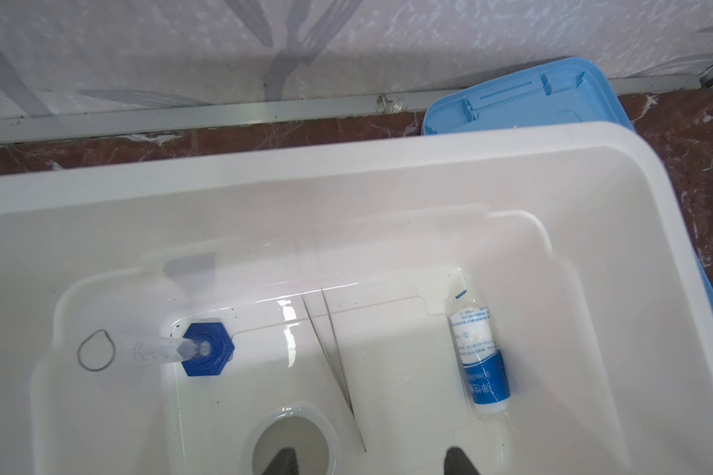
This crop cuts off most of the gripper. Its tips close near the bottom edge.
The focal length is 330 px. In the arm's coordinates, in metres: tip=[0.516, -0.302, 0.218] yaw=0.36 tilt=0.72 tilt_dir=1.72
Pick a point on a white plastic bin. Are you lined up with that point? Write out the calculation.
White plastic bin: at (77, 469)
Spot straight below the gripper: (325, 403)
Gap right in the picture ≈ -0.126 m
Gap up in the picture ≈ -0.018 m
Picture right, in the arm's axes = (cos(yaw), sin(yaw)) = (cos(0.36), sin(0.36)) = (0.936, 0.352)
Picture up, in the arm's axes = (-sin(yaw), cos(yaw)) = (-0.352, 0.936)
Move = gap right × picture right + gap up × picture up = -0.126 × (0.936, 0.352) + (-0.018) × (-0.352, 0.936) = (-0.112, -0.061) m
New position = tip + move = (0.516, -0.302) + (-0.112, -0.061) = (0.404, -0.363) m
Length of the move = √((-0.112)² + (-0.061)²) = 0.128 m
Lined up (within 0.02 m)? 0.128 ≥ 0.02, so no
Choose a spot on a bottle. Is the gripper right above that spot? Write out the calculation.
Bottle: at (477, 348)
Spot straight below the gripper: (325, 403)
Gap right in the picture ≈ 0.127 m
Gap up in the picture ≈ 0.041 m
Picture right, in the arm's axes = (cos(yaw), sin(yaw)) = (cos(0.36), sin(0.36)) = (0.936, 0.352)
Picture up, in the arm's axes = (-sin(yaw), cos(yaw)) = (-0.352, 0.936)
Move = gap right × picture right + gap up × picture up = 0.127 × (0.936, 0.352) + 0.041 × (-0.352, 0.936) = (0.104, 0.083) m
New position = tip + move = (0.516, -0.302) + (0.104, 0.083) = (0.620, -0.219) m
Length of the move = √(0.104² + 0.083²) = 0.133 m
Lined up (within 0.02 m)? 0.133 ≥ 0.02, so no
